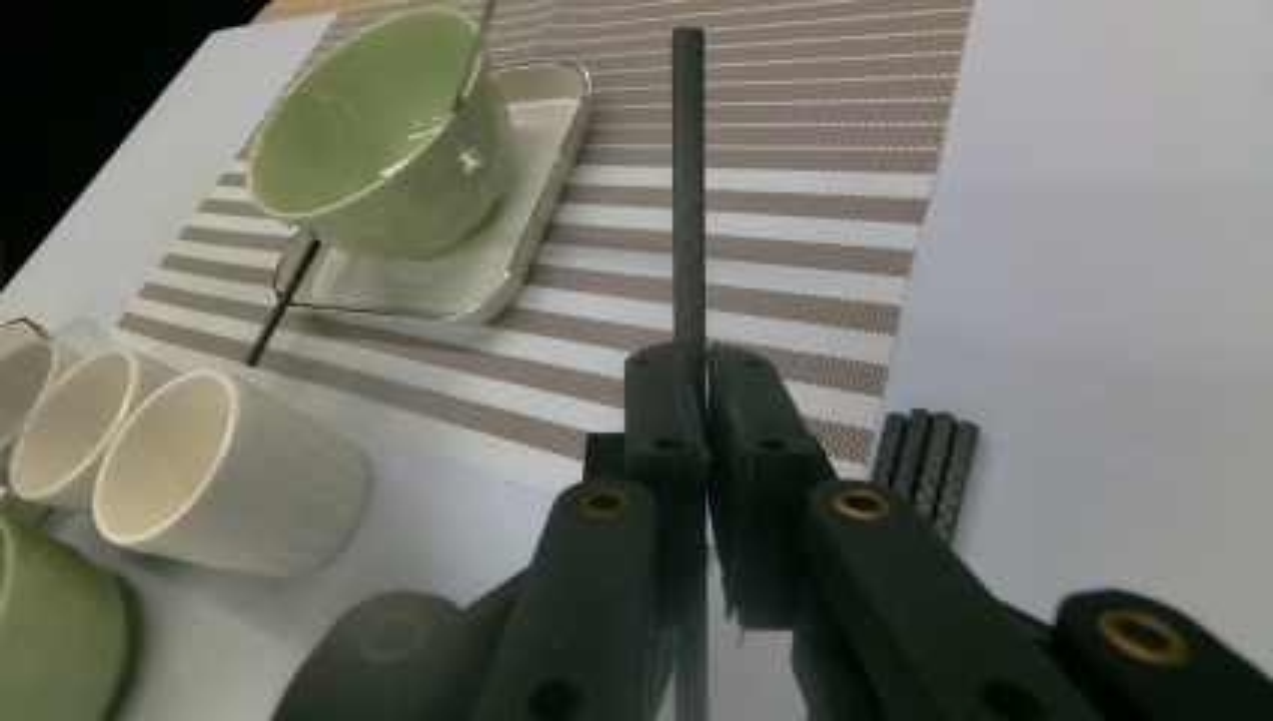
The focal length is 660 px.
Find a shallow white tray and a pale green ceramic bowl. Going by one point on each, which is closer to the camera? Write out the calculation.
Shallow white tray: pixel (451, 286), depth ≈ 29.9 cm
Pale green ceramic bowl: pixel (430, 169), depth ≈ 25.3 cm
Depths: 25.3 < 29.9
Closer: pale green ceramic bowl
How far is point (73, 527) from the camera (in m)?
0.328
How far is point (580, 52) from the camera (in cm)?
35.4
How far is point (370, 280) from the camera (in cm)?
32.4
